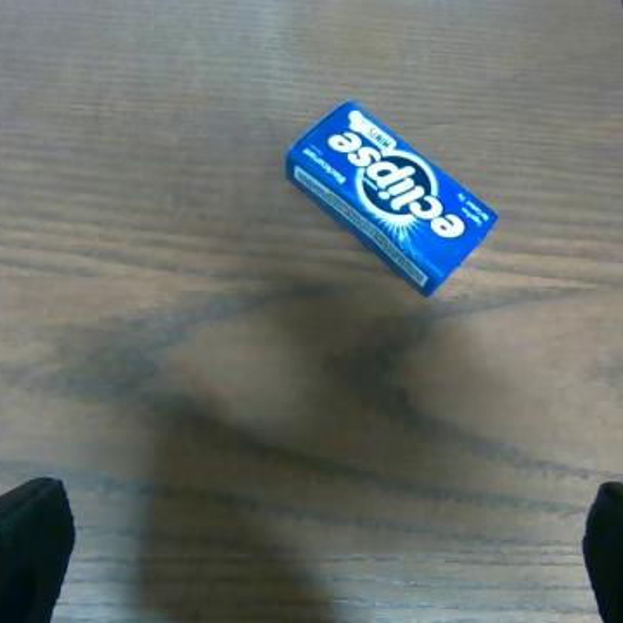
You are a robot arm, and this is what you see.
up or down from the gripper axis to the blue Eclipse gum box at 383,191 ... up
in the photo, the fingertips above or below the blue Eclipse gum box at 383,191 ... below
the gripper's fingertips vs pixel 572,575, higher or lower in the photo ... higher
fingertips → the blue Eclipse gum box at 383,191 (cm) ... 14.0
